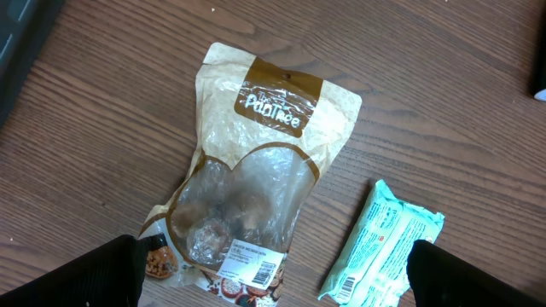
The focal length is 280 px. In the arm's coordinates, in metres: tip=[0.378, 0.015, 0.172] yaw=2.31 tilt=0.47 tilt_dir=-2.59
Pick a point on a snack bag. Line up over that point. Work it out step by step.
Snack bag: at (277, 115)
Going straight down, the gripper lands at: (257, 193)
Offset right in the image ≈ 0.018 m
Offset up in the image ≈ 0.070 m
Image right, in the arm's axes = (cos(yaw), sin(yaw)) = (cos(2.31), sin(2.31)) = (-0.674, 0.739)
Image up, in the arm's axes = (-sin(yaw), cos(yaw)) = (-0.739, -0.674)
Move = offset right · image right + offset up · image up = 0.018 · (-0.674, 0.739) + 0.070 · (-0.739, -0.674) = (-0.064, -0.034) m
Goal = tip + move = (0.378, 0.015) + (-0.064, -0.034) = (0.314, -0.019) m
Length of the move = √((-0.064)² + (-0.034)²) = 0.072 m
Lined up before the move (within 0.02 m)? 0.072 ≥ 0.02, so no
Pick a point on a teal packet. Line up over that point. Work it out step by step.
Teal packet: at (367, 282)
Going straight down, the gripper lands at: (257, 193)
Offset right in the image ≈ 0.106 m
Offset up in the image ≈ -0.087 m
Image right, in the arm's axes = (cos(yaw), sin(yaw)) = (cos(2.31), sin(2.31)) = (-0.674, 0.739)
Image up, in the arm's axes = (-sin(yaw), cos(yaw)) = (-0.739, -0.674)
Move = offset right · image right + offset up · image up = 0.106 · (-0.674, 0.739) + (-0.087) · (-0.739, -0.674) = (-0.007, 0.137) m
Goal = tip + move = (0.378, 0.015) + (-0.007, 0.137) = (0.371, 0.152) m
Length of the move = √((-0.007)² + 0.137²) = 0.137 m
Lined up before the move (within 0.02 m)? 0.137 ≥ 0.02, so no
